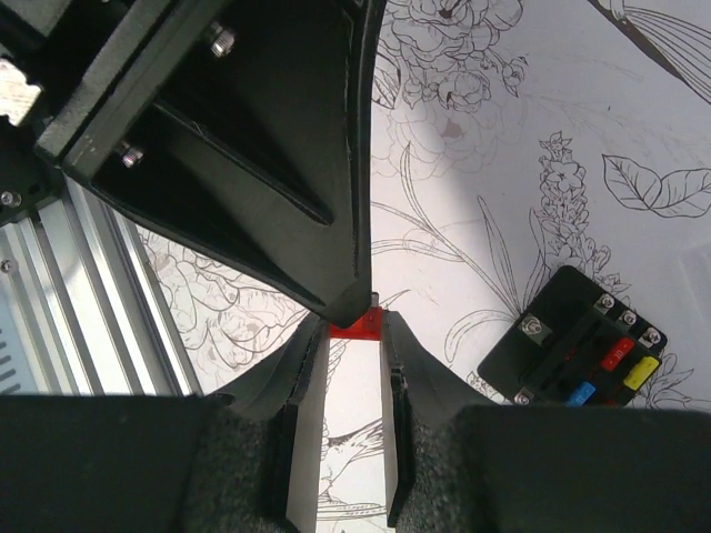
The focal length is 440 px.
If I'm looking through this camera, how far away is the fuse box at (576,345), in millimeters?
237 millimeters

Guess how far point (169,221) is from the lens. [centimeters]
9.7 centimeters

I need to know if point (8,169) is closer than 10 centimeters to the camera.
no

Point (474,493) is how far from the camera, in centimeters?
3.9 centimeters

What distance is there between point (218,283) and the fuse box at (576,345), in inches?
8.9 inches

